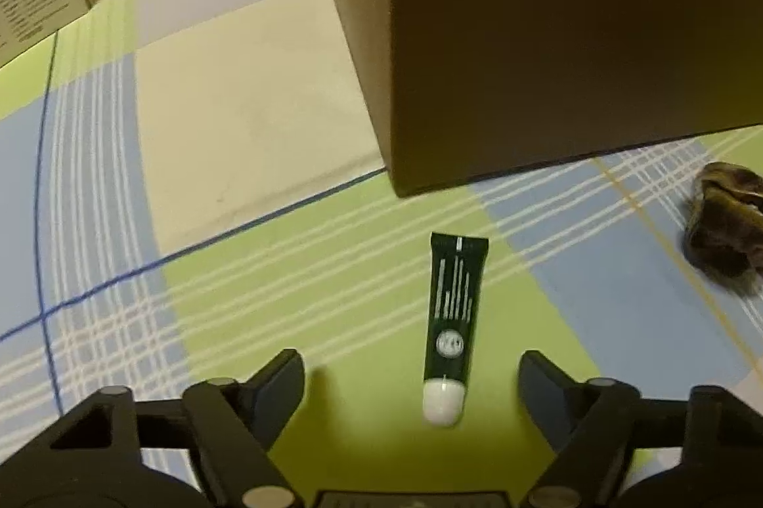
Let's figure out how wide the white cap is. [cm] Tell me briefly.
The true width of the white cap is 1.4 cm.
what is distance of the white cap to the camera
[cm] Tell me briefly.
From the viewpoint of this photo, the white cap is 16.7 cm away.
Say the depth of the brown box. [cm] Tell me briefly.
The distance from the camera to the brown box is 16.4 cm.
